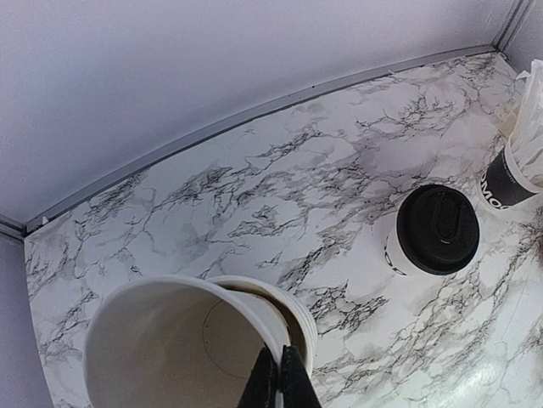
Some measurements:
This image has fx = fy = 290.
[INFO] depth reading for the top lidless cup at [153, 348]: 131 millimeters
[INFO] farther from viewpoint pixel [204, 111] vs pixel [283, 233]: Pixel [204, 111]
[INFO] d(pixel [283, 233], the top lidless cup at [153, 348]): 252 millimeters
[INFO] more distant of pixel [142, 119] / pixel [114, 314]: Pixel [142, 119]
